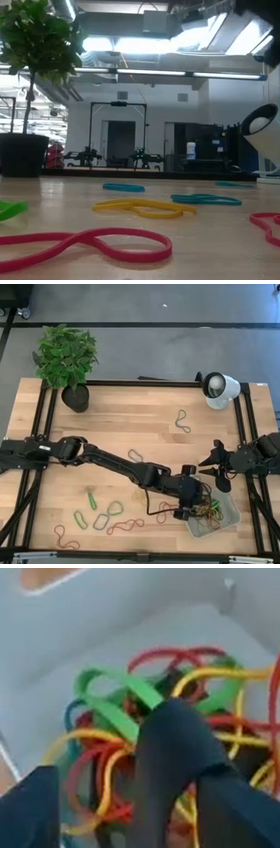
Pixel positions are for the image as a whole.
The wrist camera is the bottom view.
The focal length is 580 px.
So which is further, the spot at pixel (84, 754) or the spot at pixel (179, 775)?
The spot at pixel (84, 754) is further away.
Which object has the greater depth, the spot at pixel (272, 666) or the spot at pixel (15, 841)?
It's the spot at pixel (272, 666).
Given the spot at pixel (89, 816) and the spot at pixel (0, 747), return the one farther from the camera.
The spot at pixel (89, 816) is deeper.
What's the distance from my viewpoint to the spot at pixel (188, 736)? Use centimetres.
Looks like 11.7 cm.
From the spot at pixel (179, 775), how far is the spot at pixel (188, 736)? Use centimetres.
It's about 0.8 cm.
